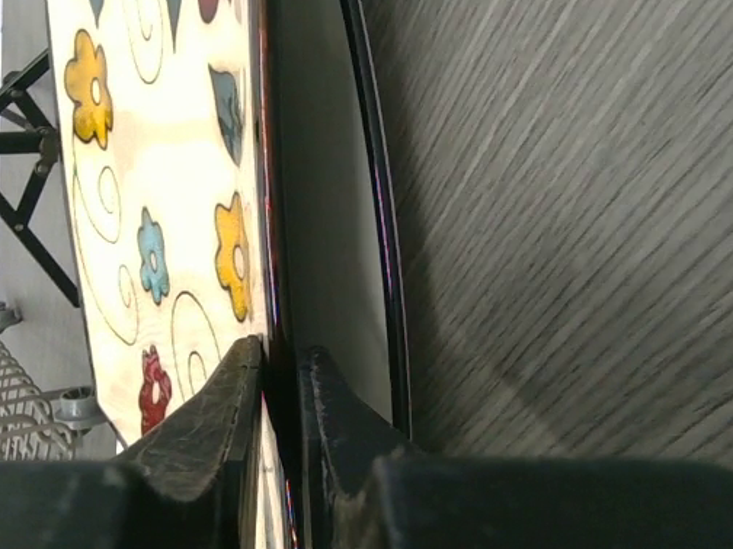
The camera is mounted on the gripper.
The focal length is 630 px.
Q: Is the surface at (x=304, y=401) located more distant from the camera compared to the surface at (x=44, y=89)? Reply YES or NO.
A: NO
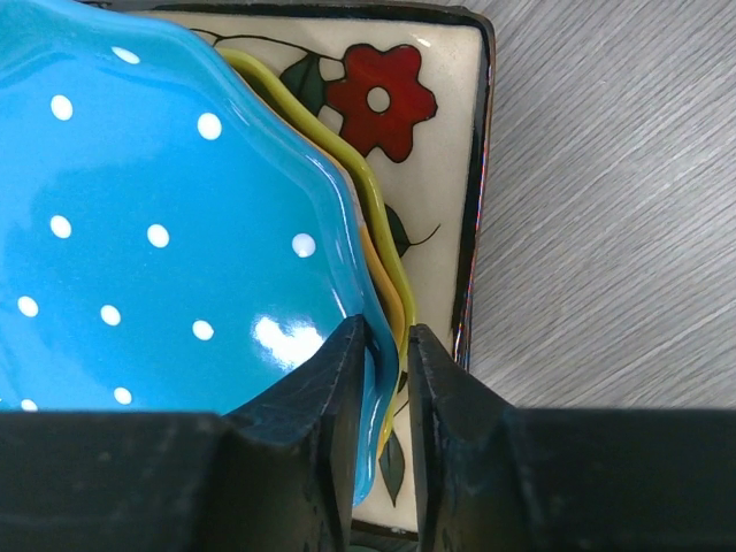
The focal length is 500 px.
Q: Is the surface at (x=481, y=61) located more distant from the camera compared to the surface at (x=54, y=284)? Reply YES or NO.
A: NO
